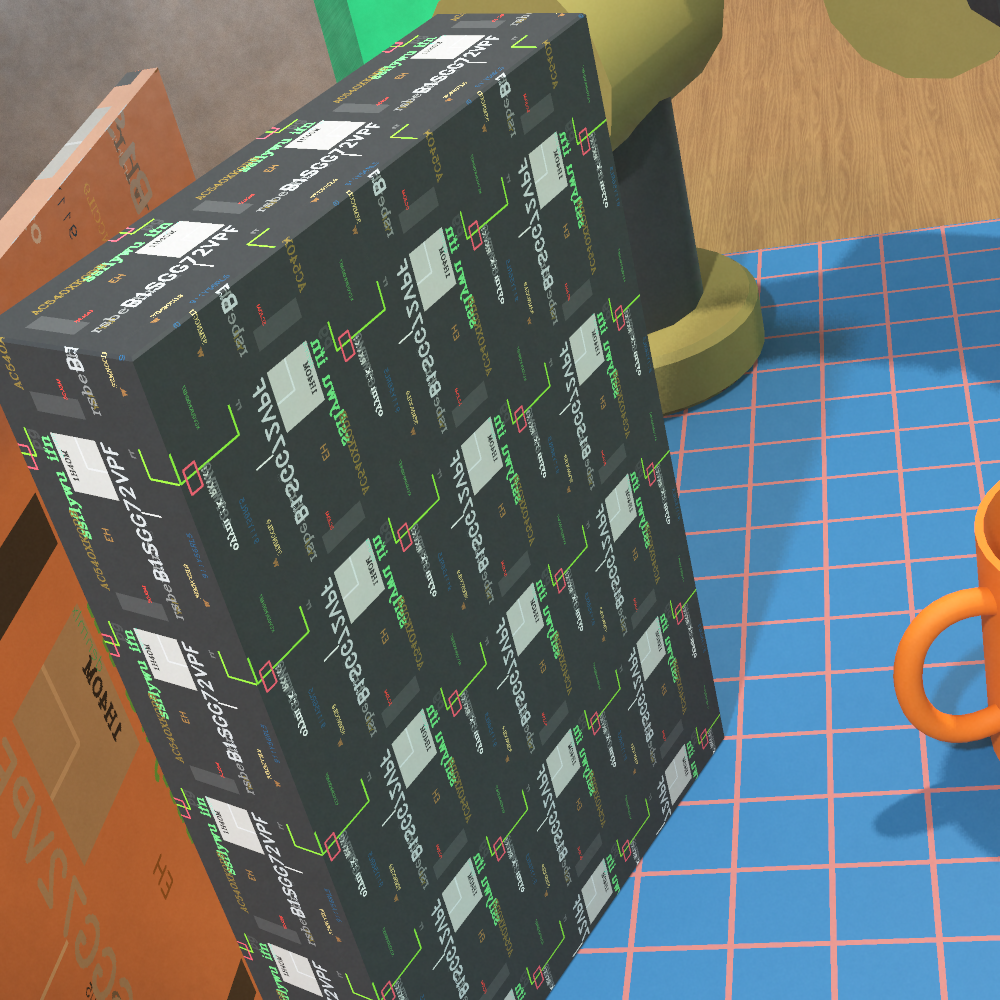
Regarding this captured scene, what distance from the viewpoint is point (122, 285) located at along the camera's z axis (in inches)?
16.31

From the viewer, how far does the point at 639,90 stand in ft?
2.60

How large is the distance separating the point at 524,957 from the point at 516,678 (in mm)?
101

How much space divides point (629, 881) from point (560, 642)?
11.6 centimetres

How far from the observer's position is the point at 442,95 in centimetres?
47.6

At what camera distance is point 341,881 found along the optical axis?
474 mm

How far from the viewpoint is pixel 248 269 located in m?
0.41

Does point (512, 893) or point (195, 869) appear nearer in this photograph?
point (512, 893)

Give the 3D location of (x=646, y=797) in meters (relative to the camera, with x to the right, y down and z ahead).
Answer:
(0.053, 0.108, 0.620)

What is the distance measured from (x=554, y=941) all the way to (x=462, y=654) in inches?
5.15

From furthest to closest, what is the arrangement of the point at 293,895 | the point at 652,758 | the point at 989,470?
the point at 989,470, the point at 652,758, the point at 293,895

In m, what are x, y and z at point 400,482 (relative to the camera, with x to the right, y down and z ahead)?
(-0.027, -0.005, 0.468)

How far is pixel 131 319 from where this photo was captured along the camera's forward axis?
39.7 centimetres

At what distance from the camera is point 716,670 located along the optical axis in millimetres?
703

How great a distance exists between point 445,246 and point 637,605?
0.573 feet

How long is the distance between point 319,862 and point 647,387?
0.20m

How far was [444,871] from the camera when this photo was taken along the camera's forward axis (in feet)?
1.70

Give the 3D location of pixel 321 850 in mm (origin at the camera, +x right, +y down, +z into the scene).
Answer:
(-49, 96, 464)

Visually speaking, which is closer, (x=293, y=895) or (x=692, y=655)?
(x=293, y=895)

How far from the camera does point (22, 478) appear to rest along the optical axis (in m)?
0.81

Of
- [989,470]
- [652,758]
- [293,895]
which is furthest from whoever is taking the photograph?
[989,470]

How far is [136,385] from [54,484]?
58 millimetres

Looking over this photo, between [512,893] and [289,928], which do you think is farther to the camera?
[512,893]
